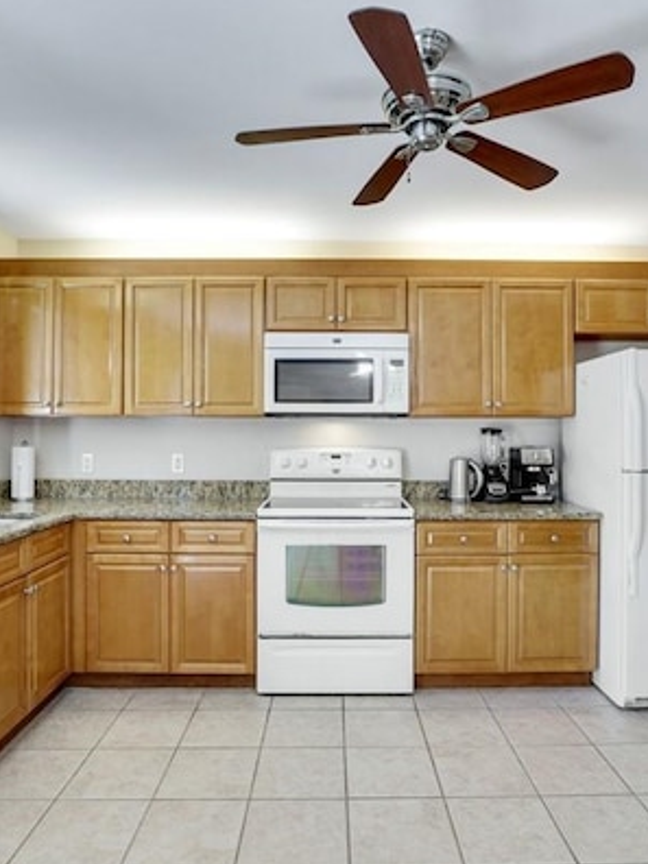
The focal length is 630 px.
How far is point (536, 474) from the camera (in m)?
3.600
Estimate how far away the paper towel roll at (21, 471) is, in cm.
363.1
